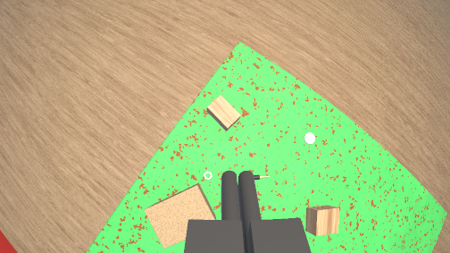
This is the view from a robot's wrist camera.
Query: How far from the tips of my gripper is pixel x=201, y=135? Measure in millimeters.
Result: approximately 307 mm
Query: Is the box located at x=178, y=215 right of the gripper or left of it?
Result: left
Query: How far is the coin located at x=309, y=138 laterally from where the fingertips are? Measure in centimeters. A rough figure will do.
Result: right 17 cm
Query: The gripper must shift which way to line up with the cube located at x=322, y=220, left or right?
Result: right
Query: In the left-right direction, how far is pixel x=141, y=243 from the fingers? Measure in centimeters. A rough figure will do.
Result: left 14 cm
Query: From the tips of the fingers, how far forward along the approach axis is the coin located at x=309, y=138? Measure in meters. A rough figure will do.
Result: approximately 0.28 m
